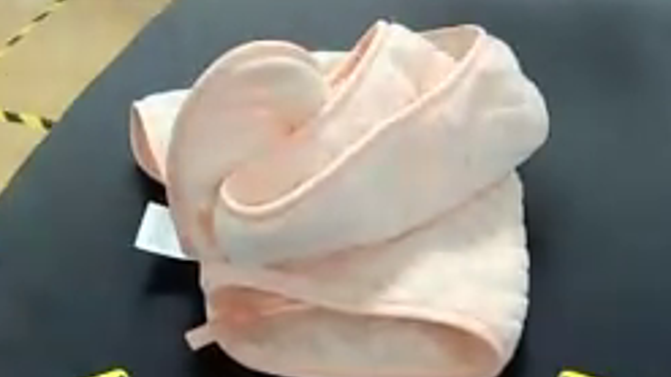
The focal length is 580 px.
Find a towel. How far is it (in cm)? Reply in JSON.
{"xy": [354, 199], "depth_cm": 23.6}
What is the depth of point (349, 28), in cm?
49.0
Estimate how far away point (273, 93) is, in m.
0.24
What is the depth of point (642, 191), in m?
0.34
